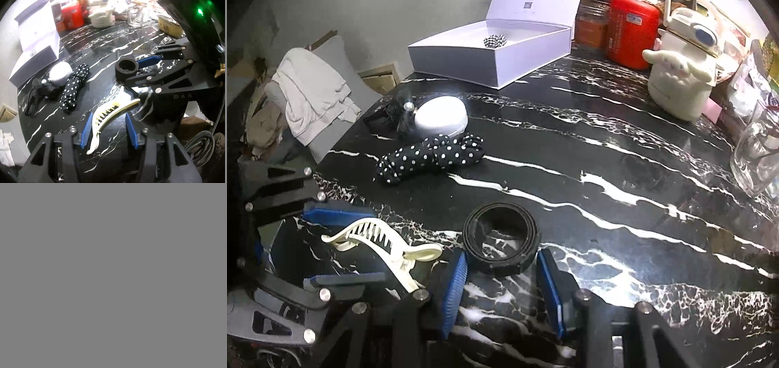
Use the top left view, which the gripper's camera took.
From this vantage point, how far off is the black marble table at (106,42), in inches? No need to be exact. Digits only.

9

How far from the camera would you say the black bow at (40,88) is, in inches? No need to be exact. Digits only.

5

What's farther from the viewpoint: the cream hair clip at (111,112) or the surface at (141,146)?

cream hair clip at (111,112)

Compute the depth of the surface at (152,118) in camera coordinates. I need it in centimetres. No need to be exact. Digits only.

12

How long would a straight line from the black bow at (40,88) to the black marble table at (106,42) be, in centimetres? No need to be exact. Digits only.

22

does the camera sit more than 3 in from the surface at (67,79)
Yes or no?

Yes

